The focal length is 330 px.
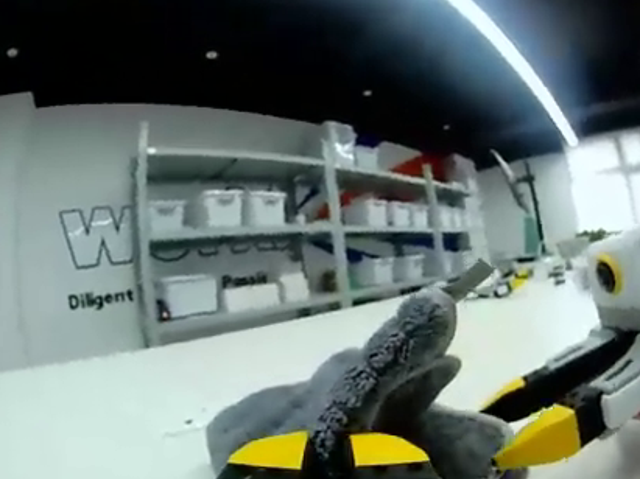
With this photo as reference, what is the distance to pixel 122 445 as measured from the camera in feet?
0.80

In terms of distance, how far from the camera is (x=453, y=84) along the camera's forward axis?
321.4cm

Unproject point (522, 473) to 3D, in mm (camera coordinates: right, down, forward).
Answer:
(137, 150, 147)

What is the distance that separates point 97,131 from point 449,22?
10.104 feet

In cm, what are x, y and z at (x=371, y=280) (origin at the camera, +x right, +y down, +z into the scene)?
(48.7, 38.6, 309.4)

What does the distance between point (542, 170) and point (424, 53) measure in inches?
158.21

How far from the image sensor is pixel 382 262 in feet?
10.30

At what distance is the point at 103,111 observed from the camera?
224.2cm

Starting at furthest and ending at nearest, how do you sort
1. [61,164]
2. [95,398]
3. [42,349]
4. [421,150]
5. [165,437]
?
[421,150] > [61,164] > [42,349] > [95,398] > [165,437]

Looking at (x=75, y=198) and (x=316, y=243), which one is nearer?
(x=75, y=198)

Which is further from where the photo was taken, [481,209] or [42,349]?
[481,209]

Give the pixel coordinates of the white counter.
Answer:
[21,459]

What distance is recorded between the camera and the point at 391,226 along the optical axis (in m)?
3.20

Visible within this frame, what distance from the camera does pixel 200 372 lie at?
52.4 cm

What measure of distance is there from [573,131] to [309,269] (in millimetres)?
4802

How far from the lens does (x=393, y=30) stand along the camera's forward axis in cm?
236.7

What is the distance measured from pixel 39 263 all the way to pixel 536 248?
3420 millimetres

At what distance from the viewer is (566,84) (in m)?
3.06
